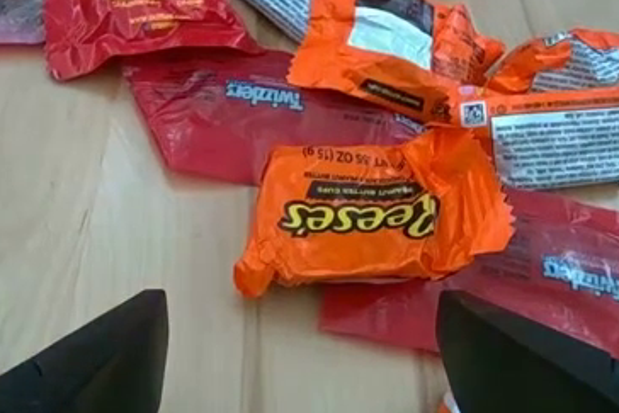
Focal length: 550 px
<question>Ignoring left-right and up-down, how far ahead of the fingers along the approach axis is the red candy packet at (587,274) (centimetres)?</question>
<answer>approx. 5.0 cm</answer>
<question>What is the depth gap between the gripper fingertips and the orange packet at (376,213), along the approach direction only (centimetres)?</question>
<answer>approx. 4.9 cm</answer>
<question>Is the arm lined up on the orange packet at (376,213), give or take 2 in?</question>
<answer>yes</answer>
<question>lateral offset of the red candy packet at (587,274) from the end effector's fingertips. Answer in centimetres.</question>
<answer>right by 8.6 cm</answer>
